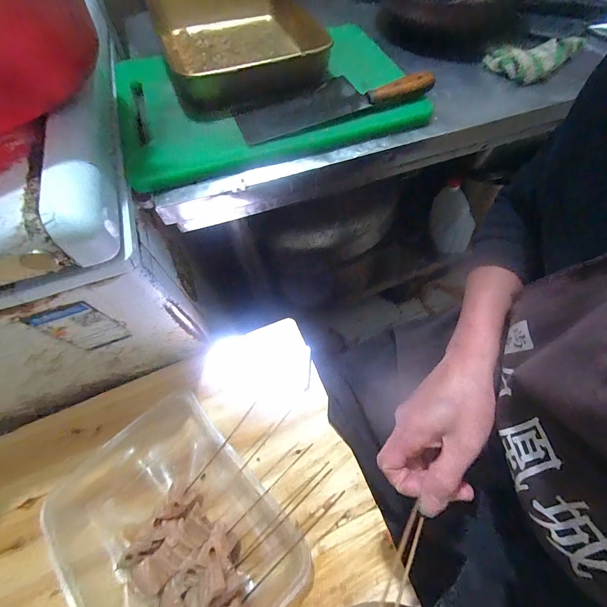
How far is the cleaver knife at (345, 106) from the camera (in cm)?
47.2
